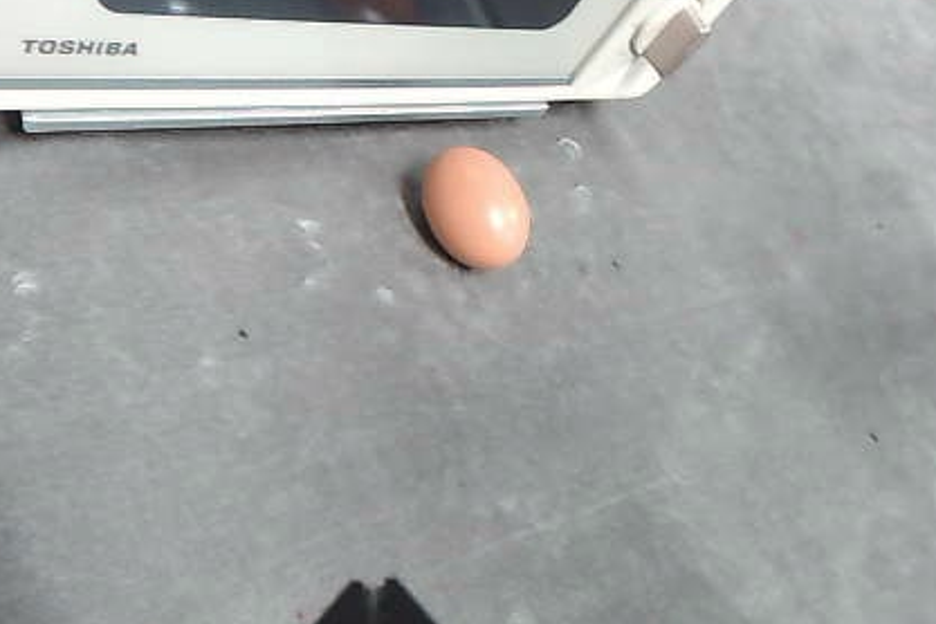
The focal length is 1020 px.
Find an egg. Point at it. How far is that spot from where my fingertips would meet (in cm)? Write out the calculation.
Where the fingertips would meet: pixel (384, 607), depth ≈ 12.3 cm
Egg: pixel (476, 205), depth ≈ 44.6 cm
Forward = object depth - fingertip depth = 44.6 - 12.3 = 32.3 cm
Right of the fingertips ≈ 4.3 cm
Down from the fingertips ≈ -9.9 cm
Distance = √(forward² + right² + down²) = √(32.3² + 4.3² + (-9.9)²) = 34.1 cm
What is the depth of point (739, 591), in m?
0.436
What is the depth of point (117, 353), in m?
0.361
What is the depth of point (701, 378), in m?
0.501
